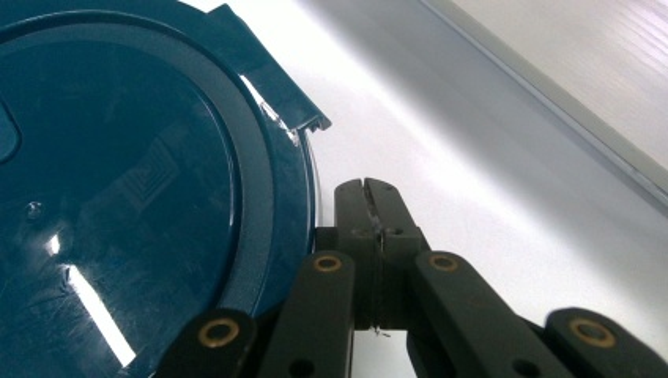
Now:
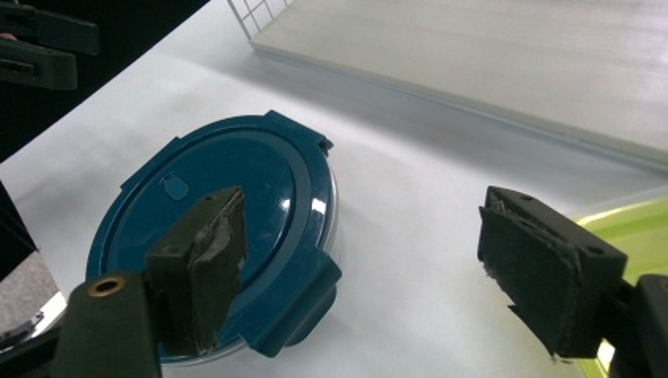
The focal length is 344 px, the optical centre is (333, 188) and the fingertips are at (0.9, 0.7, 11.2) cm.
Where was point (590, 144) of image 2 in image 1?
[662, 193]
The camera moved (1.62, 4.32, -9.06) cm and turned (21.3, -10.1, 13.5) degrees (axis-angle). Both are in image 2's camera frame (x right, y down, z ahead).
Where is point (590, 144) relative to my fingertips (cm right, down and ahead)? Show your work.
Same point in image 1: (662, 193)
Lens distortion: small
Without the rotation = (662, 193) rotated by (-21.3, 10.1, -13.5) degrees = (826, 233)
Disparity in x = 826 - 590 = 236 px
Pixels from centre = 826 - 333 = 493 px
Depth = (focal length · move right - pixels from centre · move ahead) / disparity = (344 · 1.62 - 493 · (-9.06)) / 236 = (557.28 - (-4466.58)) / 236 = 5023.86 / 236 = 21.3 cm
Right of the camera ≈ 16.1 cm
Down from the camera ≈ -2.8 cm
Offset = (right, down, depth) - fingertips = (16.1, -2.8, 21.3) - (0.9, 0.7, 11.2) = (15.2, -3.5, 10.1) cm
Between the fingers? no
